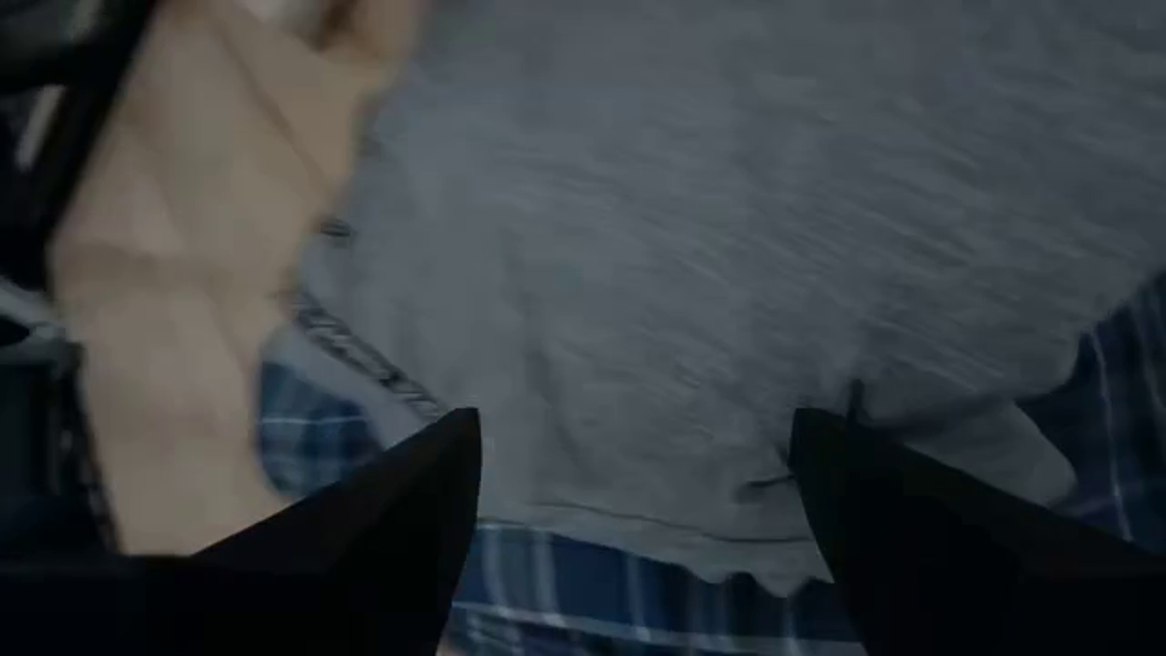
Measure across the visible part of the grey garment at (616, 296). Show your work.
Physical size: about 35.0 cm
Endpoints: (314, 296), (1125, 296)
Size in pixels = 1125 - 314 = 811 px
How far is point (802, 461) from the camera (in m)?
0.106
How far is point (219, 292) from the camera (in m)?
0.418
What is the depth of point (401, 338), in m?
0.299
